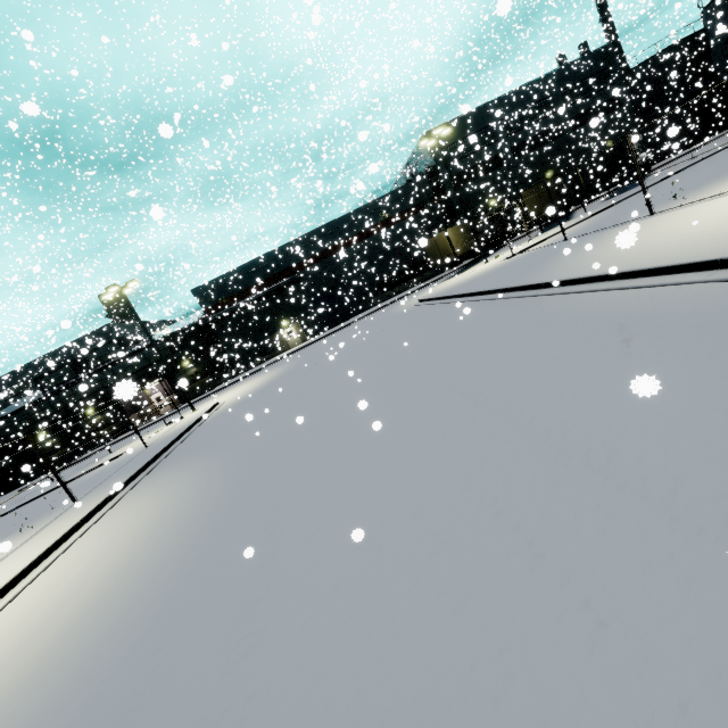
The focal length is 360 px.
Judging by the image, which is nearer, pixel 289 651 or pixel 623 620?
pixel 623 620

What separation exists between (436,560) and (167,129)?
3.78 m

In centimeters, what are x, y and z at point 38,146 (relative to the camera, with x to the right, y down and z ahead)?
(-1200, -802, 1340)

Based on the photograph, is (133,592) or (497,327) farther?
(497,327)

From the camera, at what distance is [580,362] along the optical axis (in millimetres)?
5598

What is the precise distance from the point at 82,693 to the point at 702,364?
7682 millimetres

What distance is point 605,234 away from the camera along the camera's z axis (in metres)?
13.9

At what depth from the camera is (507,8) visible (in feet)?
13.1

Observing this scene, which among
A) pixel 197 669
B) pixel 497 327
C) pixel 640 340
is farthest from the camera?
pixel 497 327

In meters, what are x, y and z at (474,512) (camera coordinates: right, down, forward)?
(1.11, 1.48, 3.63)

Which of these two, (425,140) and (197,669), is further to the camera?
(425,140)

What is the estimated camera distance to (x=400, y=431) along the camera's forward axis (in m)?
6.34

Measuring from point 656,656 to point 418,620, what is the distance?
1.50m

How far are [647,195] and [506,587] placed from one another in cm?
1589

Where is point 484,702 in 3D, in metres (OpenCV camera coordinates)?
(0.71, 1.99, 2.14)

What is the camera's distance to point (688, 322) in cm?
519

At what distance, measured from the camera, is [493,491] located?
379 centimetres

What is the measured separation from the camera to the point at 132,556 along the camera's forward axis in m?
6.78

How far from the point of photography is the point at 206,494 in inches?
322

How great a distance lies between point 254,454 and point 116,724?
6218 millimetres

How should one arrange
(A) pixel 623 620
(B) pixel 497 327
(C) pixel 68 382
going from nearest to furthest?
(A) pixel 623 620
(B) pixel 497 327
(C) pixel 68 382

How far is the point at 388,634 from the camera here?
2.84 m

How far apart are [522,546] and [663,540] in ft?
3.10
